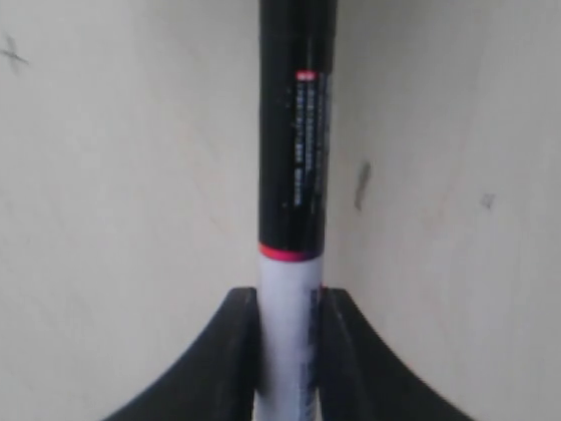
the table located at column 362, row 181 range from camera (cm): 13.3
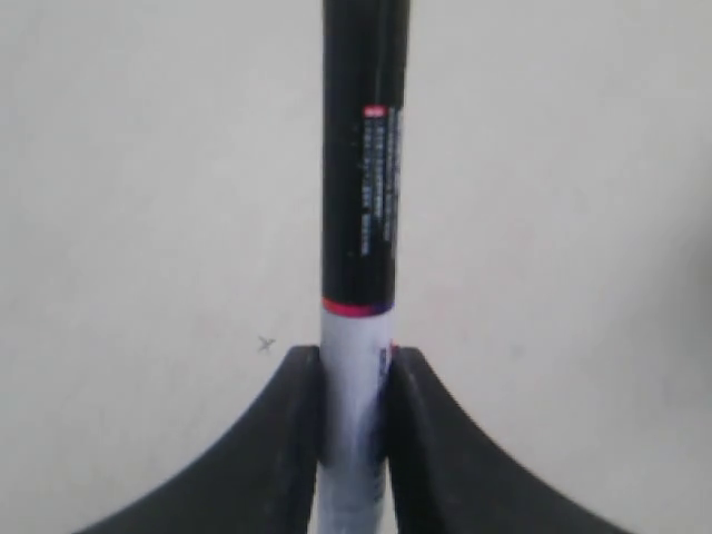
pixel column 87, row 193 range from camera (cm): 25.5
